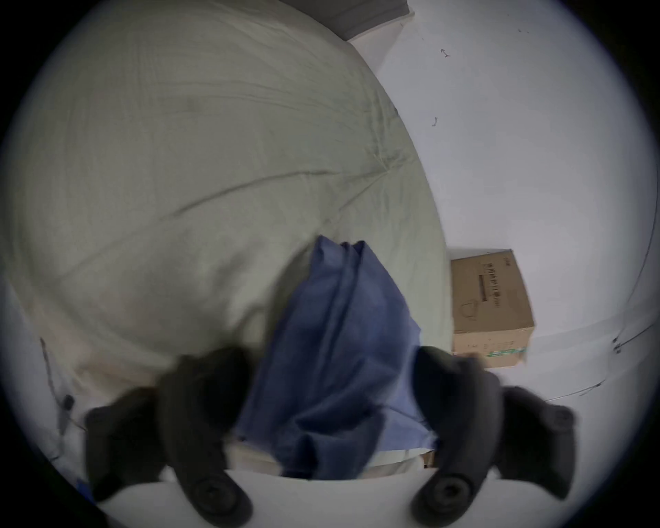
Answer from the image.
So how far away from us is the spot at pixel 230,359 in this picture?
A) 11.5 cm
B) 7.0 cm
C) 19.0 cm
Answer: B)
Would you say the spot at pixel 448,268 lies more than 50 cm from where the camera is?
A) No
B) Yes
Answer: B)
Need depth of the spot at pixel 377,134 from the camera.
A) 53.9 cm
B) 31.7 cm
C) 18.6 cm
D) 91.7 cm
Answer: B)
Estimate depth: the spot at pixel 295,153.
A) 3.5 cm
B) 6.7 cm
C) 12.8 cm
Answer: C)
